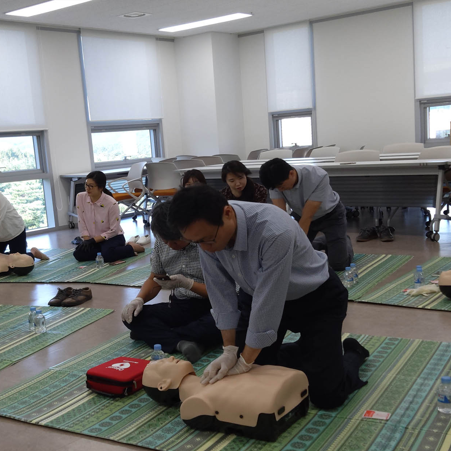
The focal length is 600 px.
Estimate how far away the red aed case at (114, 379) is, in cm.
278.3
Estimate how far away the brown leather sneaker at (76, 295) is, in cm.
454.7
